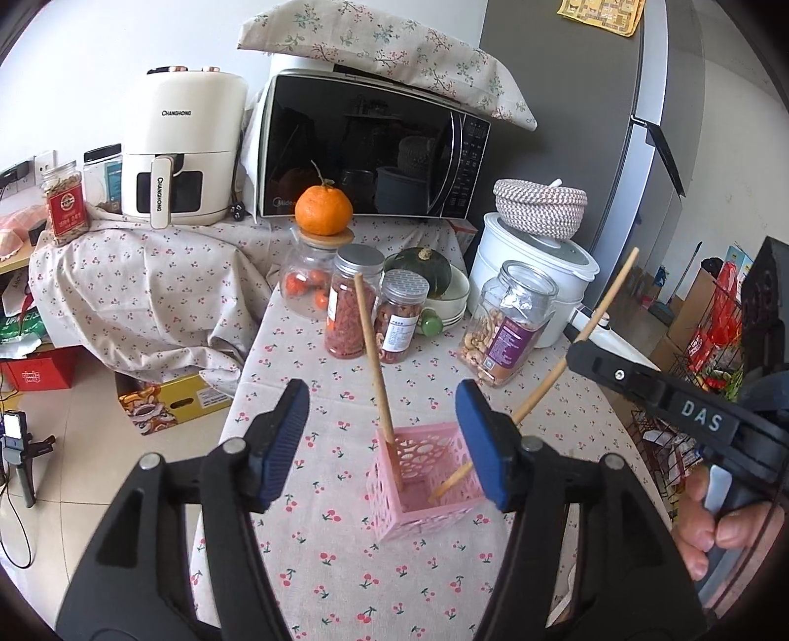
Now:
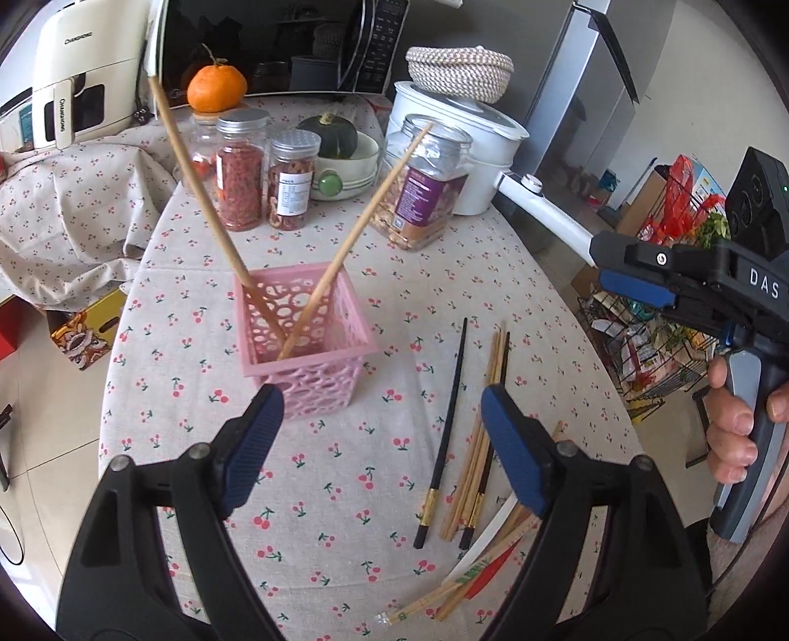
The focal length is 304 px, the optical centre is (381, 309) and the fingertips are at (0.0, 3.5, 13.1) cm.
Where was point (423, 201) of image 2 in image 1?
[513, 348]
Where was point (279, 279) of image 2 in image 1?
[413, 436]
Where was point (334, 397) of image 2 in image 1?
[441, 524]
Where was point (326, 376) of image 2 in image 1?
[447, 514]
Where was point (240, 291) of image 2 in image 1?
[384, 445]
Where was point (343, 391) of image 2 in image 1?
[451, 521]
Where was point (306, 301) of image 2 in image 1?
[428, 449]
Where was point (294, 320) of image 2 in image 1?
[412, 461]
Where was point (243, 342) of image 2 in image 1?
[394, 492]
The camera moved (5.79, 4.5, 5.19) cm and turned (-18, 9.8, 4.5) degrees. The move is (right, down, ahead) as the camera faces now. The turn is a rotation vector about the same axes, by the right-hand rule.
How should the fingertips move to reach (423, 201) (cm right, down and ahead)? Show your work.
Match in image 1: (513, 348)
Lens distortion: too large to triangulate
Estimated depth ≈ 33.5 cm
Right of the camera ≈ 4.9 cm
Down from the camera ≈ -12.5 cm
From the fingertips = (right, down, depth) − fingertips = (4.9, -12.5, 33.5) − (0.0, 3.5, 13.1) = (4.9, -16.0, 20.4) cm
Between the fingers? no
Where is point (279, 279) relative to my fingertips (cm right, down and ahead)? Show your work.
Match in image 1: (413, 436)
Lens distortion: too large to triangulate
Estimated depth ≈ 19.5 cm
Right of the camera ≈ -6.8 cm
Down from the camera ≈ -2.0 cm
From the fingertips = (right, down, depth) − fingertips = (-6.8, -2.0, 19.5) − (0.0, 3.5, 13.1) = (-6.8, -5.5, 6.4) cm
Between the fingers? no
